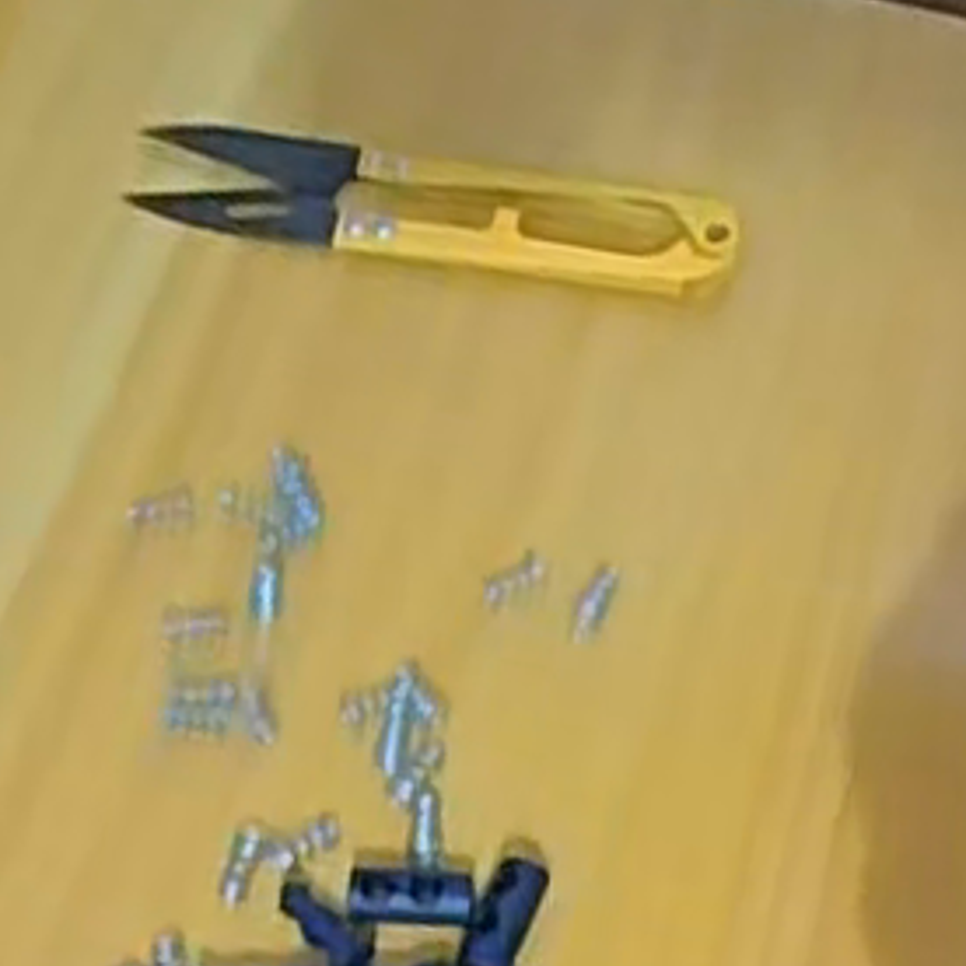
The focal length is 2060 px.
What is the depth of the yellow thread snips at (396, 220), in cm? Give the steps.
Endpoints: (140, 189), (729, 270)
Physical size ≈ 10.6 cm
Apparent size = √((729 - 140)² + (270 - 189)²) = 595 px
Distance from the camera = focal length × physical size / apparent size = 2060 × 10.6 / 595 = 36.7 cm
